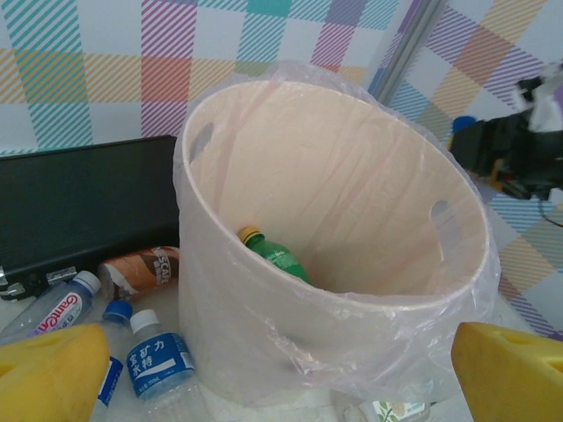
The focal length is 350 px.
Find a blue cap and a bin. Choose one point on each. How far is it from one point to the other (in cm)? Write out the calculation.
Blue cap: at (121, 308), depth ~ 40.5 cm
Bin: at (290, 153), depth ~ 42.4 cm
Offset across the image ~ 27.2 cm
Depth offset = 42.4 - 40.5 = 1.9 cm
Distance = sqrt(offset across the image**2 + depth offset**2) = sqrt(27.2**2 + 1.9**2) = 27.3 cm
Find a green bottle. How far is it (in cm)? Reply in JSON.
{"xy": [270, 251], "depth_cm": 45.3}
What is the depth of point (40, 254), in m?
0.400
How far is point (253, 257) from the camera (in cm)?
19.5
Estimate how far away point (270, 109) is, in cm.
36.9
